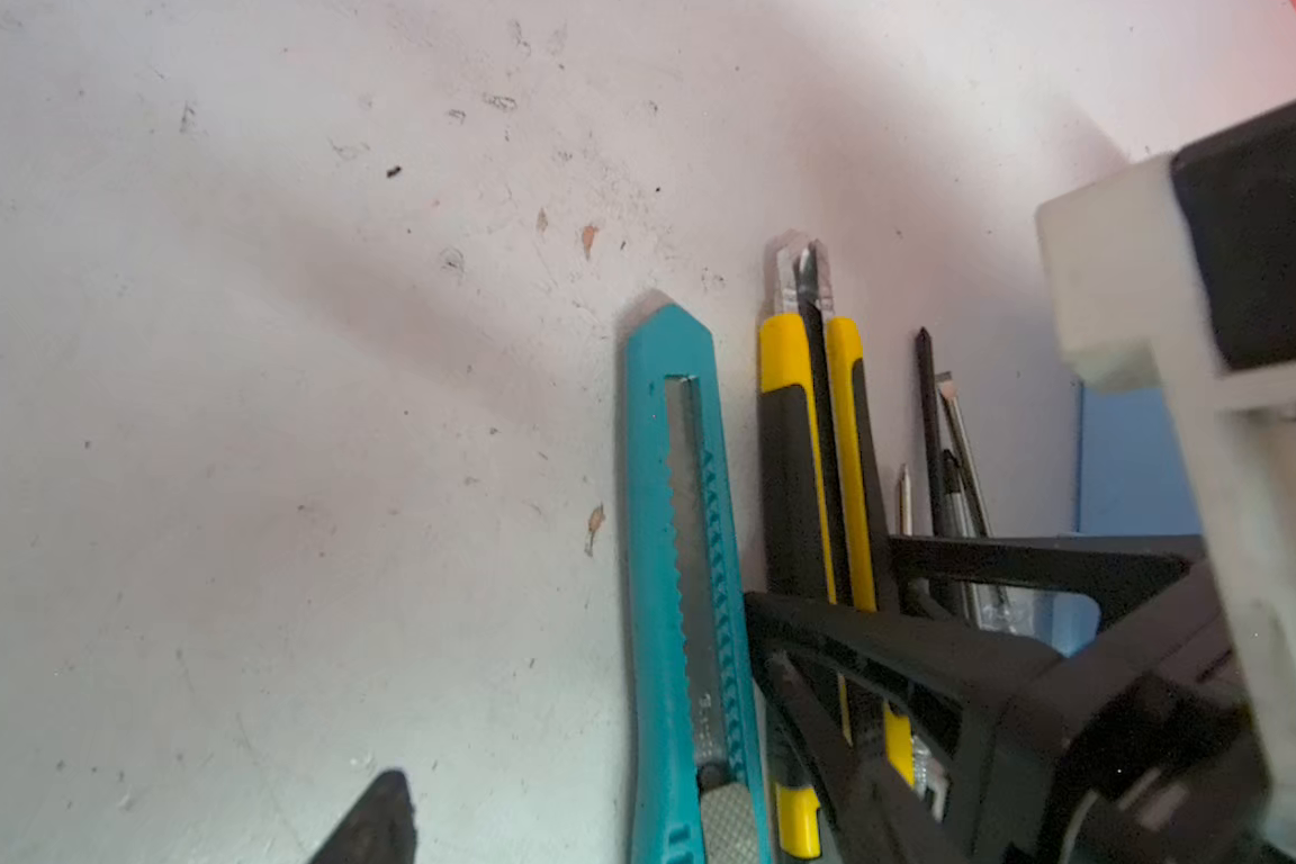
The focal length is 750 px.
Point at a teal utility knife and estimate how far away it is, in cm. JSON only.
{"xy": [699, 858], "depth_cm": 16.2}
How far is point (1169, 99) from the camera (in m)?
0.372
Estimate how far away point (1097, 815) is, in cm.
9.9
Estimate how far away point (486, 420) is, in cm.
16.3
